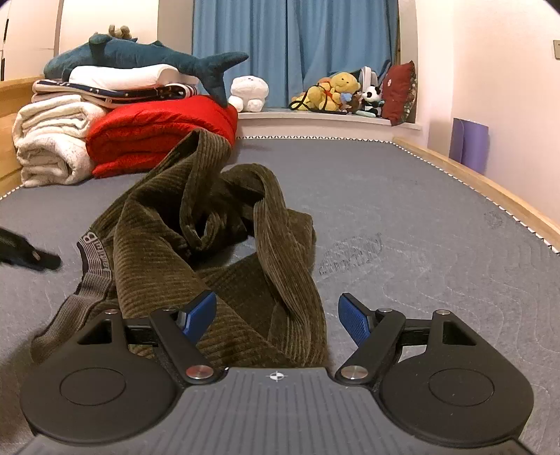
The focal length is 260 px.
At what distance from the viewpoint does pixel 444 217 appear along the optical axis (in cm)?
50.1

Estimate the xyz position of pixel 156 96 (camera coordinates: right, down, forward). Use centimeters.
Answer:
(-47.1, -53.2, 83.7)

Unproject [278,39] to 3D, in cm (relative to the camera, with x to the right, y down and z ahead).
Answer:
(0.4, -147.5, 159.5)

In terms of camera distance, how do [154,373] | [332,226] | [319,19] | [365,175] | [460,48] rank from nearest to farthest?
[154,373], [332,226], [365,175], [460,48], [319,19]

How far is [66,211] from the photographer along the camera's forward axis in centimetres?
58.6

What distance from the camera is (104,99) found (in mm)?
808

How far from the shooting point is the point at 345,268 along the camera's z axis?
0.36 metres

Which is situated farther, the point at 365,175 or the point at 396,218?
the point at 365,175

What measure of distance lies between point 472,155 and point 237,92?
4.124 feet

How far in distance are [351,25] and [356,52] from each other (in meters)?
0.25

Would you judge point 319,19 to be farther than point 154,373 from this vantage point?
Yes

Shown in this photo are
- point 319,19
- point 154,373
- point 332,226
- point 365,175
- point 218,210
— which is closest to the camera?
point 154,373

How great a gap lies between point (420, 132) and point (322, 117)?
60.2 centimetres

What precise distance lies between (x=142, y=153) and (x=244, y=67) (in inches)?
52.75

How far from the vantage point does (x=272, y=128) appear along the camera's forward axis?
1324 millimetres

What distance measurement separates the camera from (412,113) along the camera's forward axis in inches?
48.69

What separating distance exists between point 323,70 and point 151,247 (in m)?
1.94

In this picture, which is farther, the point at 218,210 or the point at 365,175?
the point at 365,175

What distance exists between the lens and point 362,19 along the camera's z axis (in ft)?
4.89

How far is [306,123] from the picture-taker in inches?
51.62

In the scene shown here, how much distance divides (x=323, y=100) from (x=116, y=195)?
1.24 meters

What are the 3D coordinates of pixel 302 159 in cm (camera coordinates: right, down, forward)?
(8.9, -26.9, 92.0)

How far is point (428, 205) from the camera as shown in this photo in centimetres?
55.5
